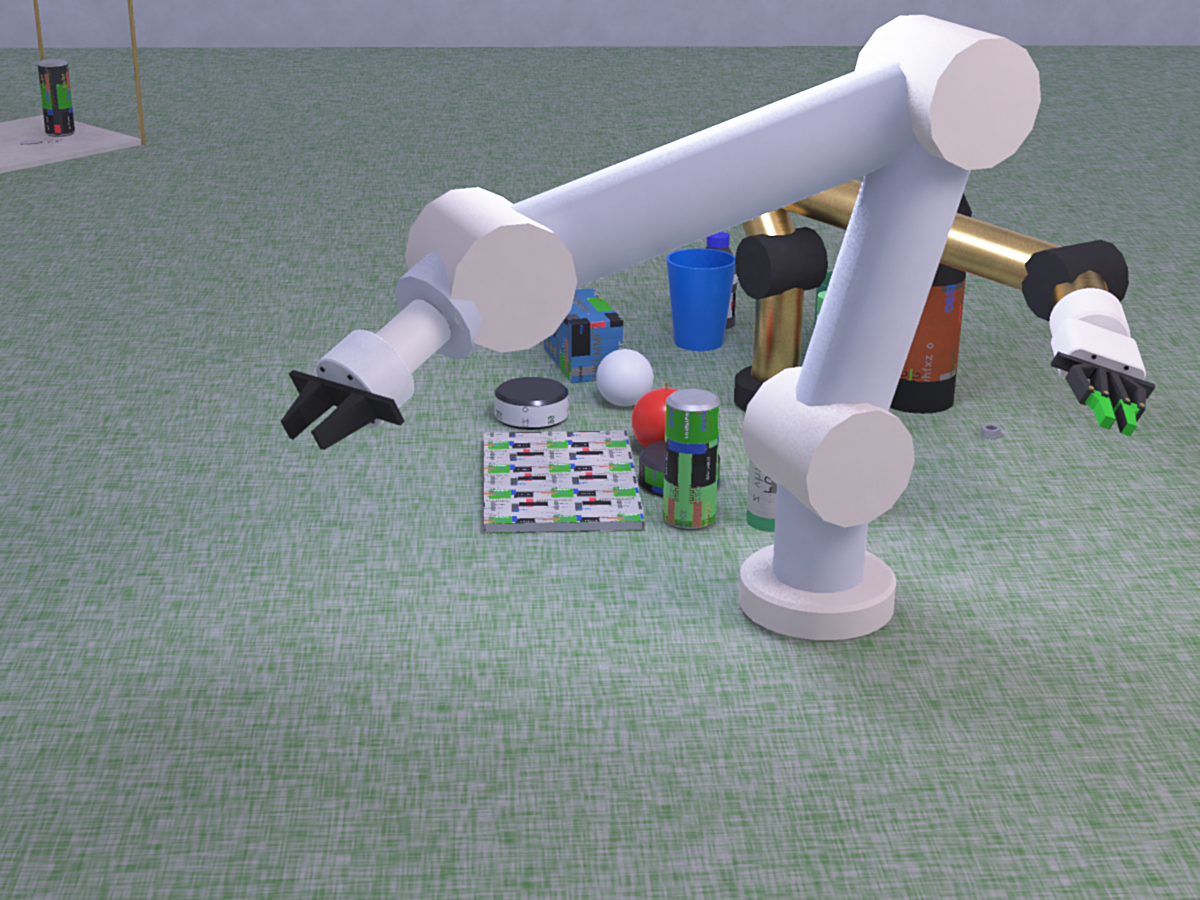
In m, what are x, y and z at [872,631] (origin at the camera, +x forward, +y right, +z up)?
(1.563, 0.242, -0.161)

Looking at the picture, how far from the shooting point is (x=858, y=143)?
1.426m

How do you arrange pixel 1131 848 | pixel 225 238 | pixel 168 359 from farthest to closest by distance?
pixel 225 238
pixel 168 359
pixel 1131 848

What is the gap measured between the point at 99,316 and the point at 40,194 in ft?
2.181

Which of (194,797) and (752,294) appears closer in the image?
(194,797)

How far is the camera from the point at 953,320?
2017 millimetres

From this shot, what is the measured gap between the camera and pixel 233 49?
4096 mm

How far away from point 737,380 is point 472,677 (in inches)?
26.78

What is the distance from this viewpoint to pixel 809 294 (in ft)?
8.062

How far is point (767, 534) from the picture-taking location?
175.2cm

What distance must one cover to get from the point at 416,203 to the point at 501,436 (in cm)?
102.5

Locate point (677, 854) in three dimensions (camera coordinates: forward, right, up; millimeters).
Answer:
(1267, 56, -291)

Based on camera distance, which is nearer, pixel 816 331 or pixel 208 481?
pixel 816 331

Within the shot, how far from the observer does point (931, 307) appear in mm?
2000

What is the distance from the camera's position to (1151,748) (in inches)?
55.16

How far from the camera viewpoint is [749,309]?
239.5 centimetres

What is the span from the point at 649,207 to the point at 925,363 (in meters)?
0.703
